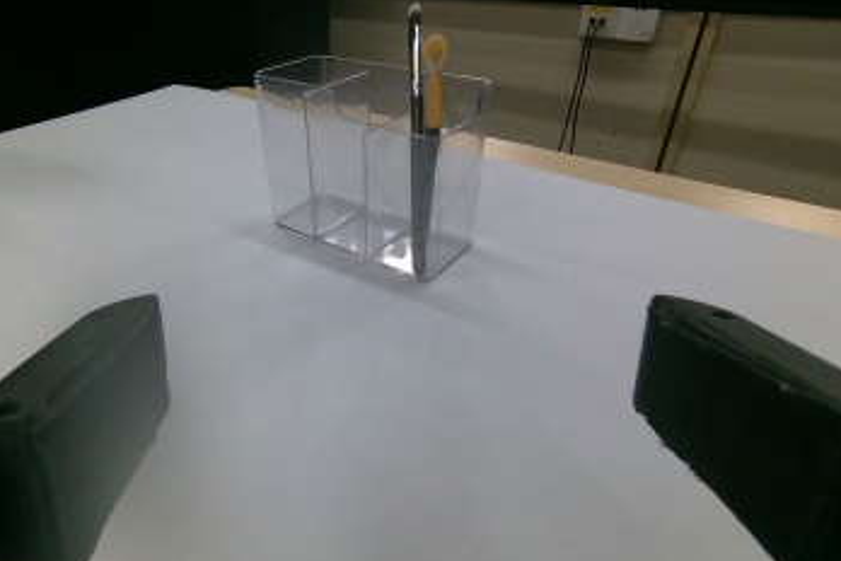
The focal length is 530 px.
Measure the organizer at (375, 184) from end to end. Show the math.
Actual size ≈ 13.3 cm
Opposite edges: (263, 151), (478, 182)
Size in pixels = √((478 − 263)² + (182 − 151)²) = 217 px
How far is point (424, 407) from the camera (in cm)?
22.1
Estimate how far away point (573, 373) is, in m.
0.23
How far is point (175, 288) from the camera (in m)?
0.30
